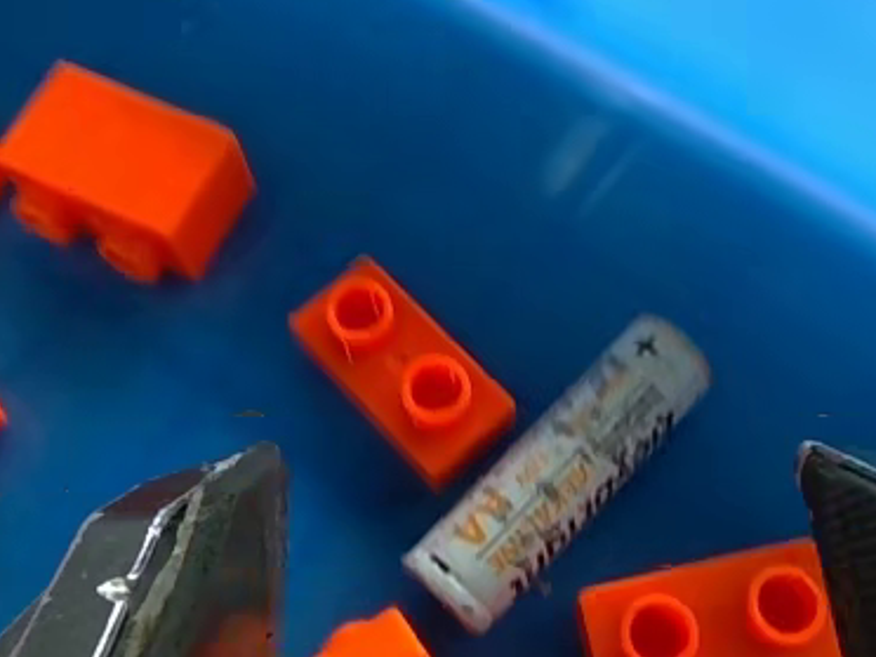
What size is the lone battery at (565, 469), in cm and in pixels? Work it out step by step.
Physical size ~ 4.9 cm
Endpoints: (440, 599), (689, 342)
Size in the image = sqrt((689 - 440)**2 + (599 - 342)**2) = 358 px
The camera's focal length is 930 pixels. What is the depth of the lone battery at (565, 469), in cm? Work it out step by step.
Distance = focal length * physical size / size in the image = 930 * 4.9 / 358 = 12.7 cm
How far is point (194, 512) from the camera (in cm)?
7.8
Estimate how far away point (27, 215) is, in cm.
13.9
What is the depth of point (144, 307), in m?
0.140
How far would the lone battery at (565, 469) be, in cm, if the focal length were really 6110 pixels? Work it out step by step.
Distance = focal length * physical size / size in the image = 6110 * 4.9 / 358 = 83.6 cm
